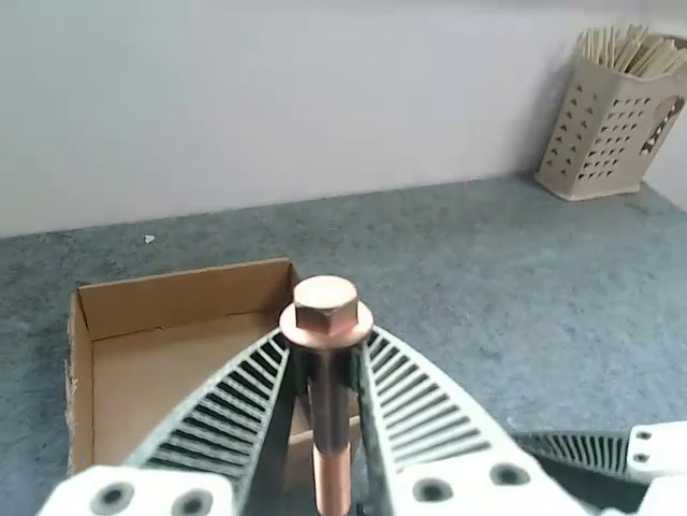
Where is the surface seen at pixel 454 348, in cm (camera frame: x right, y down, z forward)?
(9.2, 7.5, 39.9)

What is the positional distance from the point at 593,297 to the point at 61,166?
1.651 feet

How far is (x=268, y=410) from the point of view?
0.316 ft

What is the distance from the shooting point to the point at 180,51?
0.398 m

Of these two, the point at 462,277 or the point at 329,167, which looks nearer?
the point at 462,277

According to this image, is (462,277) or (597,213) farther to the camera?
(597,213)

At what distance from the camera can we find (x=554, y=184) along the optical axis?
62.0cm

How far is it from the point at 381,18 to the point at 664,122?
37.6cm

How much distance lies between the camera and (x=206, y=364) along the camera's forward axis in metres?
0.353

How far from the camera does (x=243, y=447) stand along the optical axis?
8.7 centimetres

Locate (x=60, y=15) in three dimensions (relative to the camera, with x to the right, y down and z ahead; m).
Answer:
(-0.204, -0.175, 0.350)

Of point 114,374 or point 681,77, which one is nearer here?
point 114,374

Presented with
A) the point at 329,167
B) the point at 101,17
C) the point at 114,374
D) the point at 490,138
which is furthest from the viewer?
the point at 490,138

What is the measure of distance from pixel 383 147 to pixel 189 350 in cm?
30.7

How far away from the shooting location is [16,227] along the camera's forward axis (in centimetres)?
43.3

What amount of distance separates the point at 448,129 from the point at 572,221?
187mm

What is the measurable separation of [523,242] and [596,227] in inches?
4.44

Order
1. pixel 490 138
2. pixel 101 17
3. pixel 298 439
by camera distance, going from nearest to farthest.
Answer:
pixel 298 439, pixel 101 17, pixel 490 138

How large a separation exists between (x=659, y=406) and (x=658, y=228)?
298mm

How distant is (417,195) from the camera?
0.585 metres

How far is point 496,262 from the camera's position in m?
0.500

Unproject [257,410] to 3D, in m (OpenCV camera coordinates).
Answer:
(-0.017, 0.030, 0.096)

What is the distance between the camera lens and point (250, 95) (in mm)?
444
